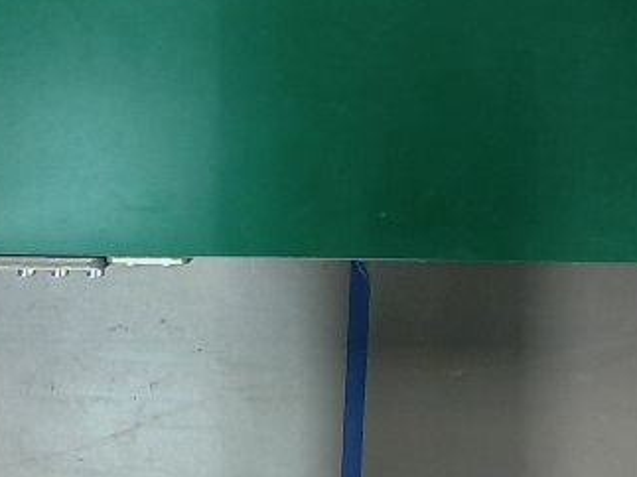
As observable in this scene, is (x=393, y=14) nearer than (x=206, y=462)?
Yes

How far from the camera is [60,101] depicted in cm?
36.9

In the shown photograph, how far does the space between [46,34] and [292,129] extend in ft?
0.34

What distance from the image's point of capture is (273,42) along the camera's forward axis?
366 mm

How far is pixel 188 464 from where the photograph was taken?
18.16 inches

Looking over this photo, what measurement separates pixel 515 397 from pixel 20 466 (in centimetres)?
25.2

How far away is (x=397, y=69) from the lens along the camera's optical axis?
0.37m

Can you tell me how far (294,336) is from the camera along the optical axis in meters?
0.45

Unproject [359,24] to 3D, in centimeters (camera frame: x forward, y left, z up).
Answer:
(36.6, -1.6, 8.5)

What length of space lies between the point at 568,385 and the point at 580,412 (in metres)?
0.02

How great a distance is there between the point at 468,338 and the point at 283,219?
13.2 centimetres

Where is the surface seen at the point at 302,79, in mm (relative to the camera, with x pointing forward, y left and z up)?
(368, 6, 64)

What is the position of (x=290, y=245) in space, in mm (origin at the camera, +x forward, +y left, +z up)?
(375, 11, -3)

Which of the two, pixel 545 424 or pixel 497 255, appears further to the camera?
pixel 545 424

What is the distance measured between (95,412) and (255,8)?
0.719ft

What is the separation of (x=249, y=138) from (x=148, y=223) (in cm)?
5.4

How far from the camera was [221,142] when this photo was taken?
14.61 inches

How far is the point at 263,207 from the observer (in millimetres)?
374

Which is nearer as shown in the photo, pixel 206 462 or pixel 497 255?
pixel 497 255

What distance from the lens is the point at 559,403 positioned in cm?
45.8

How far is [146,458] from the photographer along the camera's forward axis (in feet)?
1.51
